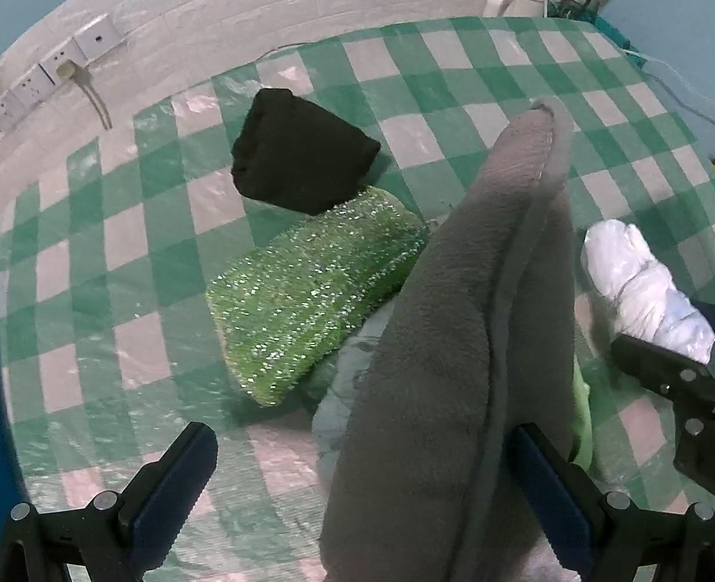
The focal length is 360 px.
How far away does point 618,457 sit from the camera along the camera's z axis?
0.135m

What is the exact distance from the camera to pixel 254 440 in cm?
14.9

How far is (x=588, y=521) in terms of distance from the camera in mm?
53

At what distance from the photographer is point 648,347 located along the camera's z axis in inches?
4.32

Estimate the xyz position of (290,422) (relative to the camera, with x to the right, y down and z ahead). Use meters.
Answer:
(-0.031, 0.060, 0.152)

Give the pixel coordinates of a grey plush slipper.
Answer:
(454, 371)

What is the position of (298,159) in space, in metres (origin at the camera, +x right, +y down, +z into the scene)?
(-0.027, -0.061, 0.156)

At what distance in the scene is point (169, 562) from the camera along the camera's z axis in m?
0.120

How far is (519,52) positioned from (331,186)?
0.686 ft

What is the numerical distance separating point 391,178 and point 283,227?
0.215ft

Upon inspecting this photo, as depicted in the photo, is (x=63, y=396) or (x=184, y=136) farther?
(x=184, y=136)

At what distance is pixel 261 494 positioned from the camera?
14.0 cm

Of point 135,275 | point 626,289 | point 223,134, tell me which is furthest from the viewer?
point 223,134

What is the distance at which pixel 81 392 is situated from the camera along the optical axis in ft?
0.473

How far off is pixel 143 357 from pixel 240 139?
12.1cm

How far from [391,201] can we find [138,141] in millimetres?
168

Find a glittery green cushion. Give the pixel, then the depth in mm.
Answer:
(310,291), 135 mm

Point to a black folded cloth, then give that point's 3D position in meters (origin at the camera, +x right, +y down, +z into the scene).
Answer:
(299, 152), at (-0.026, -0.065, 0.154)

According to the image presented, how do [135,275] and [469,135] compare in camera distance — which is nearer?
[135,275]

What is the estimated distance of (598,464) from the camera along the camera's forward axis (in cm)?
13.5
